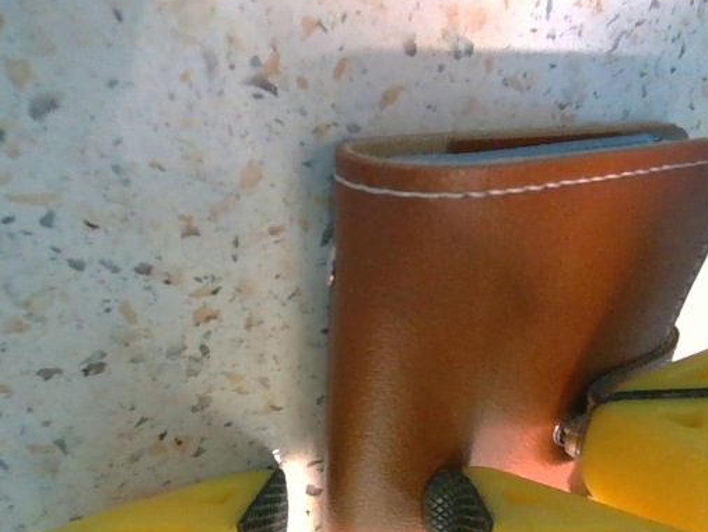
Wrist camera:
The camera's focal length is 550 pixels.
* **the leather near column 512, row 307 depth from viewpoint:** 8 centimeters
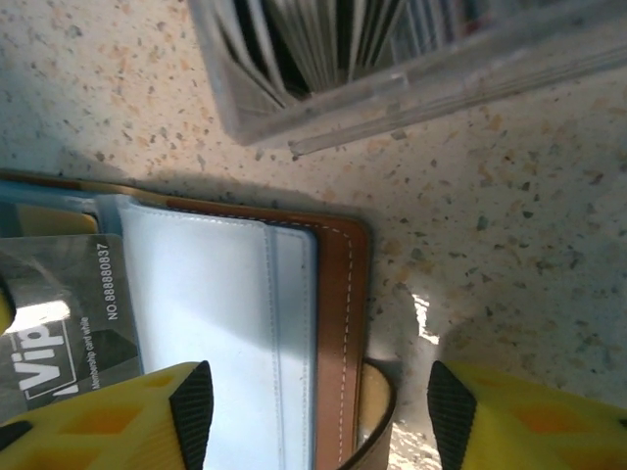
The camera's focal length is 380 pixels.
* **the thin grey credit card near column 59, row 333 depth from viewpoint:** 12 centimeters
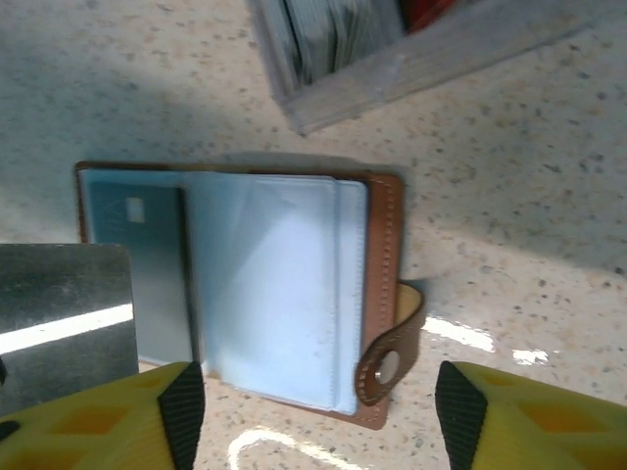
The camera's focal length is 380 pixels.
* **the card holder near column 284, row 294 depth from viewpoint:** 15 centimeters
